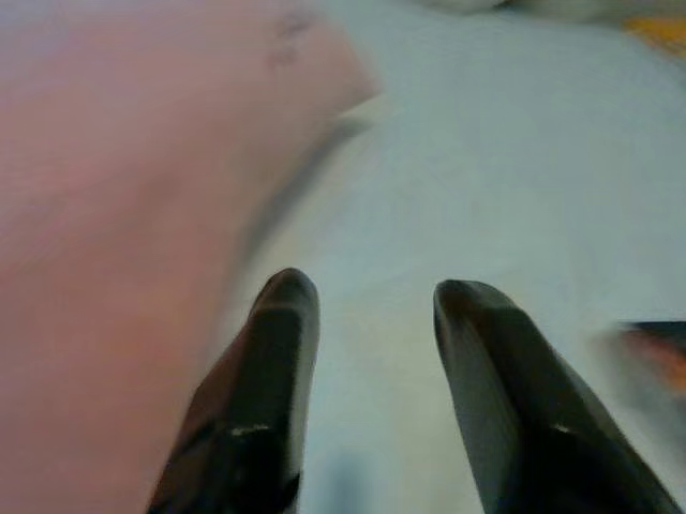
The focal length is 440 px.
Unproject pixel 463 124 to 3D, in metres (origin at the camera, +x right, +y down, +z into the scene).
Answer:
(0.129, -0.138, 0.466)

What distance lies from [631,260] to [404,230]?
18.5 cm

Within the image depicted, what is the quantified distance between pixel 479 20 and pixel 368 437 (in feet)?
2.68

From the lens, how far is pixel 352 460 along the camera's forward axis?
197 millimetres

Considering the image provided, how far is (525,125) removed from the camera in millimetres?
492

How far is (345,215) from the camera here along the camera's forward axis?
1.052 feet

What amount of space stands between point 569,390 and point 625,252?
0.35 metres

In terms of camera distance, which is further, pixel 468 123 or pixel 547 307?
pixel 468 123

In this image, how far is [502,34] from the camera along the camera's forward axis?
767 mm

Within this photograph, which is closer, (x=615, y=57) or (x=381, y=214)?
(x=381, y=214)

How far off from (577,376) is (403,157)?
345 millimetres

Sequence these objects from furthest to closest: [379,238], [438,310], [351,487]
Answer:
1. [379,238]
2. [351,487]
3. [438,310]

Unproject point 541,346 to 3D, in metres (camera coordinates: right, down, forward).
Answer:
(0.031, 0.015, 0.069)

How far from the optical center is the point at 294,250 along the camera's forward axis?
28.5 centimetres

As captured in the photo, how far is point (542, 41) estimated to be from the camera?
777mm

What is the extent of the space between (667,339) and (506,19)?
740 mm

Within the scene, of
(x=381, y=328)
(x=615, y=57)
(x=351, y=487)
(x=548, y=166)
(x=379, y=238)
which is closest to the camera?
(x=351, y=487)

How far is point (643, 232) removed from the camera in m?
0.38

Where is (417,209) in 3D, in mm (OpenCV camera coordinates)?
(59, -35, 344)

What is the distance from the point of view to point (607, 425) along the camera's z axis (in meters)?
0.06

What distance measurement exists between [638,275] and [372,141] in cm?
24.1

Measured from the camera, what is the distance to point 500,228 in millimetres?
345
